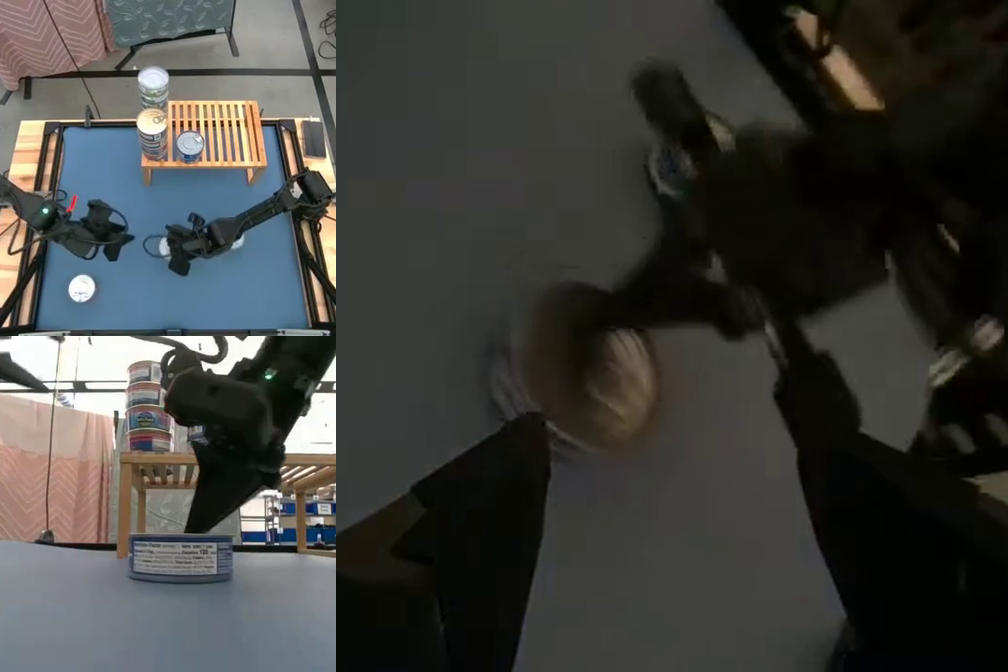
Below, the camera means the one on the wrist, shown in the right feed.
distance, fingertips to the can seen at column 579, row 365: 18.8 centimetres.
